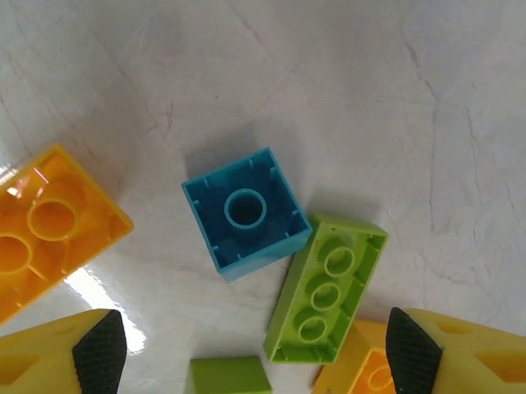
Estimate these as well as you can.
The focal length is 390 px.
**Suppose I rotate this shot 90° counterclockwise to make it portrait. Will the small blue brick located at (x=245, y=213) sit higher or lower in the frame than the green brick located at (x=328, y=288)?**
Lower

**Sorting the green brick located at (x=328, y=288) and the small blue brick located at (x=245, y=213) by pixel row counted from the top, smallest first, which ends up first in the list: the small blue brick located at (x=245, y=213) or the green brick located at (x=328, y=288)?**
The small blue brick

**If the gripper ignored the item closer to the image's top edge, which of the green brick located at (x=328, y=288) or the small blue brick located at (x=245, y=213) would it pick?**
The green brick

